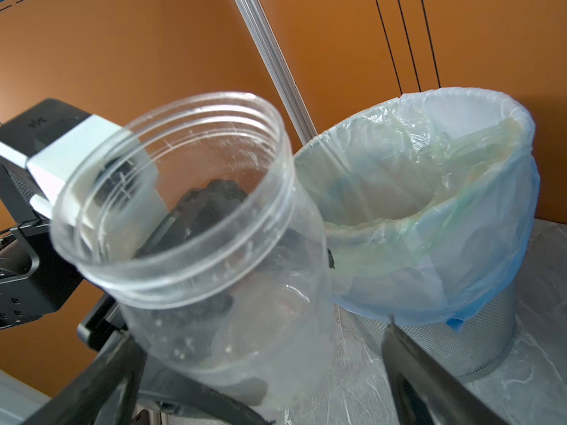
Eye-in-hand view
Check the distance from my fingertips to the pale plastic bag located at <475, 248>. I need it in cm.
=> Distance is 19.6 centimeters.
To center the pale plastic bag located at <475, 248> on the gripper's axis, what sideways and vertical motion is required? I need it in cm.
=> It's 16.6 centimeters right and 3.6 centimeters down.
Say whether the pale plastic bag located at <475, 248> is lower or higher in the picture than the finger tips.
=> The pale plastic bag located at <475, 248> is higher in the picture.
